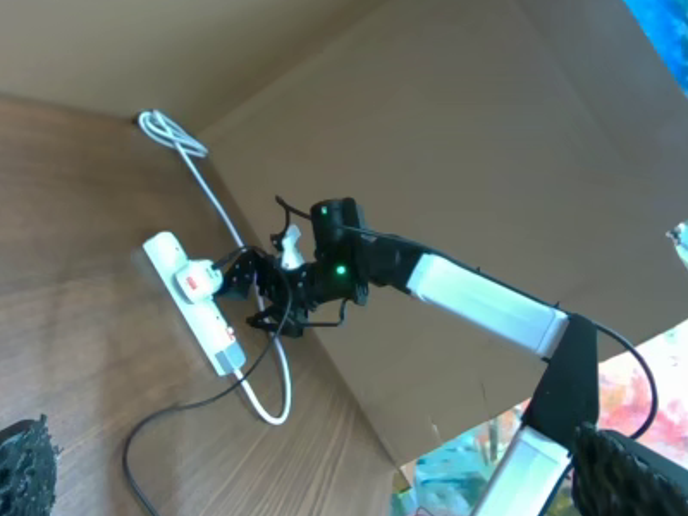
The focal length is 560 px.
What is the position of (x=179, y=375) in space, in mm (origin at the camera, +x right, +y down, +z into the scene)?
(-190, 135, 636)

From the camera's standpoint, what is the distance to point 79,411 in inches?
18.72

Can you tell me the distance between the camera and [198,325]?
0.709 metres

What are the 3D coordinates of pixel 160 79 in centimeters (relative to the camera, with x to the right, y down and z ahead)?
(-27.2, -26.4, 81.4)

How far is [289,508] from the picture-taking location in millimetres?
697

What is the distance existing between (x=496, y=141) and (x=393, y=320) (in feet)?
1.265

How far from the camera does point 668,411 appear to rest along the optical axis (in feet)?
8.295

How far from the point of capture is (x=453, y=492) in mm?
2631

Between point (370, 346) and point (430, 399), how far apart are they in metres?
0.159

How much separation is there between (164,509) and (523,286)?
753 millimetres

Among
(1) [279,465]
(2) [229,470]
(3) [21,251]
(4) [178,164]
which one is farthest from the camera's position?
(4) [178,164]

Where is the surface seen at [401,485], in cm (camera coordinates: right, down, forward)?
(11.2, 44.8, 110.2)

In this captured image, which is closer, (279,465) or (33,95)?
(33,95)

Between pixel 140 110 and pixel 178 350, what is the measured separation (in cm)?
41.8

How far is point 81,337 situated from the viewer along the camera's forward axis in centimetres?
52.4

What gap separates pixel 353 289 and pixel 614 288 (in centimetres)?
57.5

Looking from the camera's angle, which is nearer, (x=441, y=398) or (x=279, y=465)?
(x=279, y=465)

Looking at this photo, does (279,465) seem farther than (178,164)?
No

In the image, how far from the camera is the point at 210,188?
1.022 metres

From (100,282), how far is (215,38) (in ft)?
1.326

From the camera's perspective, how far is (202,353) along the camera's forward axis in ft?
2.303

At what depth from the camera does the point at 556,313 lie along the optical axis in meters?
0.602

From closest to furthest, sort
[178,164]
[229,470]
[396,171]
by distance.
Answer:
[229,470], [178,164], [396,171]
